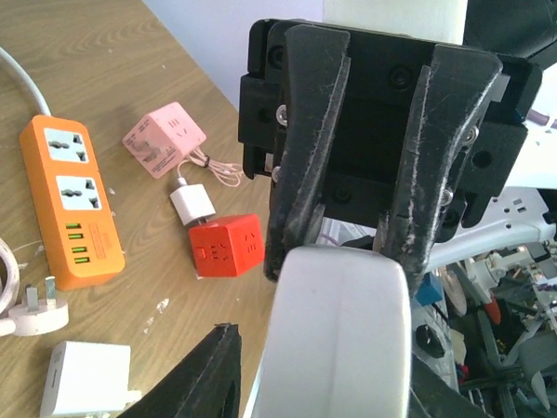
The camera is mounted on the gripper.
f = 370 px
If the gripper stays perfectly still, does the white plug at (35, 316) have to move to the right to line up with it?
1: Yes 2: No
1: Yes

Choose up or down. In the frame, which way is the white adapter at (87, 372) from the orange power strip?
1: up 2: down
2: down

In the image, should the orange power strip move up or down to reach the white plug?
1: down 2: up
1: down

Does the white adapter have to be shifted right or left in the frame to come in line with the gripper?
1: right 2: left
1: right

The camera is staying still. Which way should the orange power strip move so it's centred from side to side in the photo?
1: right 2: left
1: right

